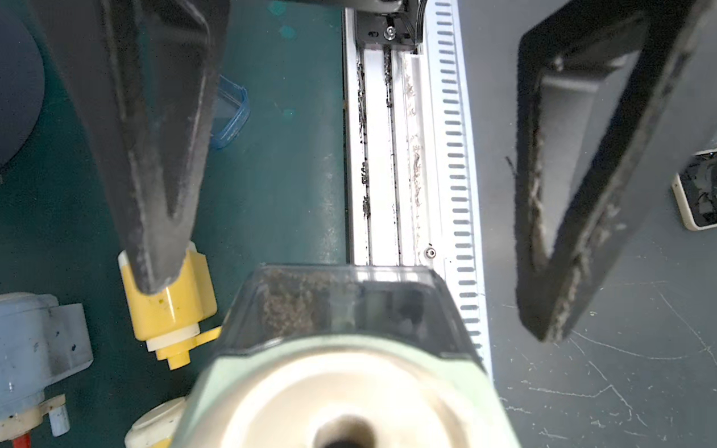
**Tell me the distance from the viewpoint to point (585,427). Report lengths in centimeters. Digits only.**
38

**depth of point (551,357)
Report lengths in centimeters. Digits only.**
38

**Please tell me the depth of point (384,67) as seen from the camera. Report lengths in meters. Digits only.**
0.40

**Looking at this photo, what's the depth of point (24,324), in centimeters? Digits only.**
24

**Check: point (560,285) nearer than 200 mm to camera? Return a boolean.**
true

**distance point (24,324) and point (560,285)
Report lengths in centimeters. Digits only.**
31

